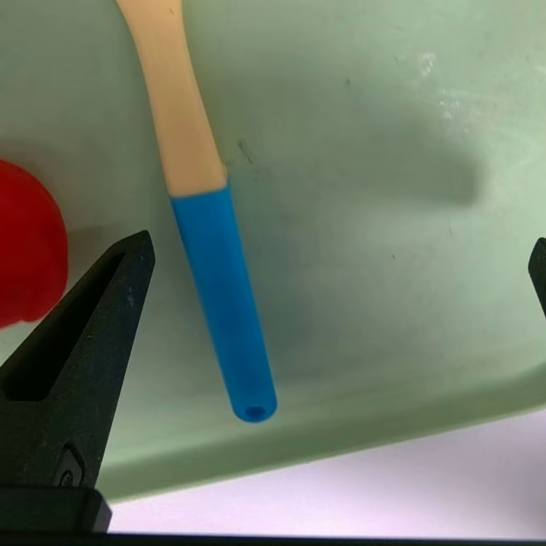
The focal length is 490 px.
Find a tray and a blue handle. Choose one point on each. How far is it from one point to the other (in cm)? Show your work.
Tray: pixel (444, 130), depth ≈ 12.6 cm
Blue handle: pixel (205, 211), depth ≈ 11.7 cm
Gap across the image ≈ 6.4 cm
Depth gap = 12.6 - 11.7 = 0.9 cm
Total distance = √(gap across the image² + depth gap²) = √(6.4² + 0.9²) = 6.5 cm
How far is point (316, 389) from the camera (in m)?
0.176
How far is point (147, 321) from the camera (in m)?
0.152
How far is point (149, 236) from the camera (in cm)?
12.7
